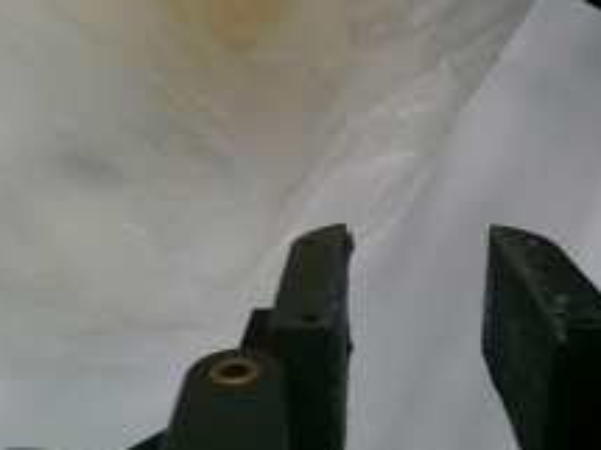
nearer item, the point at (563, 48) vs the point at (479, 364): The point at (479, 364)
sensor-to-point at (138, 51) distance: 32 cm
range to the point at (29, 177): 29 cm
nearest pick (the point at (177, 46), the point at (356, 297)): The point at (356, 297)
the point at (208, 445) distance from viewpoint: 6 cm
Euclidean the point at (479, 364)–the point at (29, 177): 22 cm
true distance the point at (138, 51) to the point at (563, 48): 28 cm
